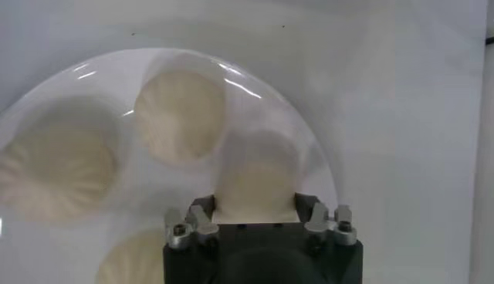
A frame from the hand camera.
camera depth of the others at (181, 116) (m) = 0.217
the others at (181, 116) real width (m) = 0.076
